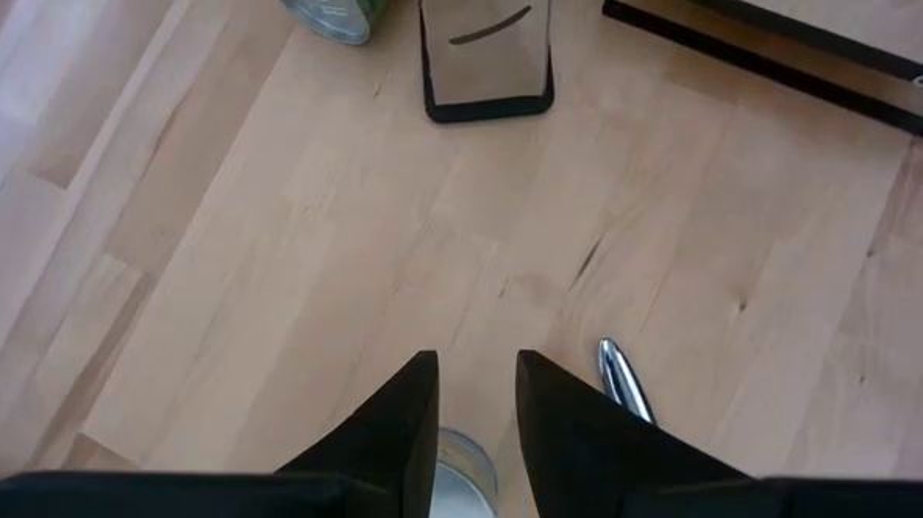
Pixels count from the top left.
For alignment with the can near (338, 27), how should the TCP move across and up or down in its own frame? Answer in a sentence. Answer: It's 6.6 centimetres to the left and 9.7 centimetres up in the gripper's frame.
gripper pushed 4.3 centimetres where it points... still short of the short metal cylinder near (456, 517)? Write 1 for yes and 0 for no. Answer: 1
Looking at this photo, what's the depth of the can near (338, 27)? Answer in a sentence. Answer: Its depth is about 30.8 centimetres.
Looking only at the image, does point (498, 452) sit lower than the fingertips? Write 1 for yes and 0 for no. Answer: 1.
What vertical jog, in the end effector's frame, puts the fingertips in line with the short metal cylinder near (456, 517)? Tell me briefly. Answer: Just 11.2 centimetres down.
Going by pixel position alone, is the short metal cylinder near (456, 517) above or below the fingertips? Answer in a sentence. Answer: The short metal cylinder near (456, 517) appears below the fingertips in the frame.
